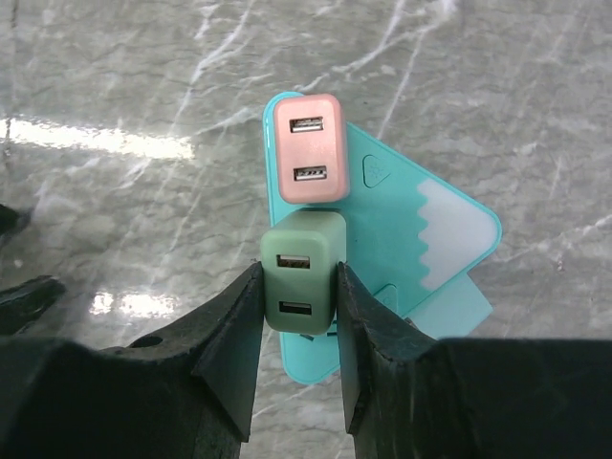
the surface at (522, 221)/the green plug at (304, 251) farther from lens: the surface at (522, 221)
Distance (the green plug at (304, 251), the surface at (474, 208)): 0.101 meters
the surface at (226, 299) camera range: 0.108 meters
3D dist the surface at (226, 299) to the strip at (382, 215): 0.093 meters
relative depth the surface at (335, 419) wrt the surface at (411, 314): 0.042 meters
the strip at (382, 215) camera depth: 0.177 meters
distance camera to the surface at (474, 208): 0.187 meters
